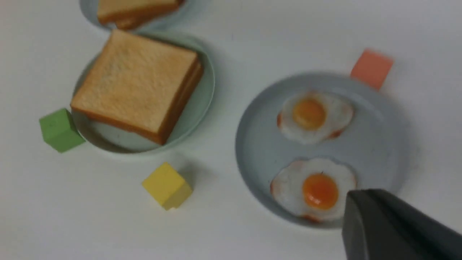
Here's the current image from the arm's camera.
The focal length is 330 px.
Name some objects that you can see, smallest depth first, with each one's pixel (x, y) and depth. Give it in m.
yellow cube: [166, 186], 0.341 m
fried egg: [315, 190], 0.346 m
gray plate: [375, 144], 0.370 m
fried egg: [312, 117], 0.385 m
green cube: [59, 130], 0.389 m
toasted bread slice: [138, 84], 0.395 m
light green plate: [107, 138], 0.415 m

